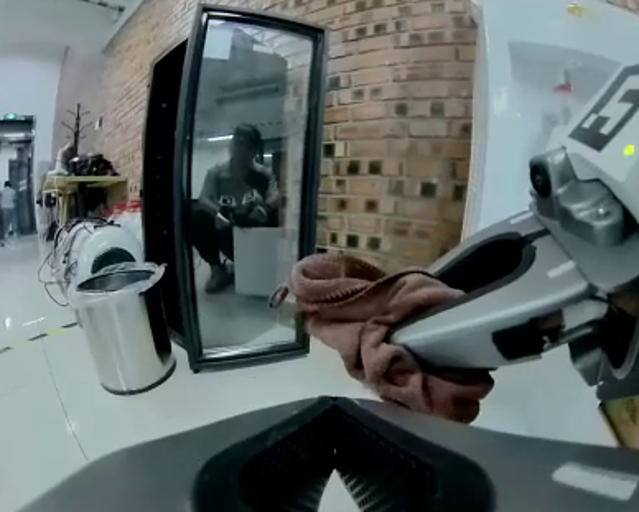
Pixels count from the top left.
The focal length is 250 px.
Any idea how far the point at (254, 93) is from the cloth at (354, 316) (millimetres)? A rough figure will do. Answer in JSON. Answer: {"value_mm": 686}
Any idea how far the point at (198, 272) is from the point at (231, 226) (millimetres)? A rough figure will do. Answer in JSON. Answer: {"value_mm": 151}
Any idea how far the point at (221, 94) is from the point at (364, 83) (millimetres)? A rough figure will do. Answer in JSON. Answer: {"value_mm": 440}
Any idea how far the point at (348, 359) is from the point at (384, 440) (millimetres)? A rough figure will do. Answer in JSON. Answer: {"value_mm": 67}
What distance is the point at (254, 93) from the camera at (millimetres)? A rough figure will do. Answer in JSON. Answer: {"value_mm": 597}
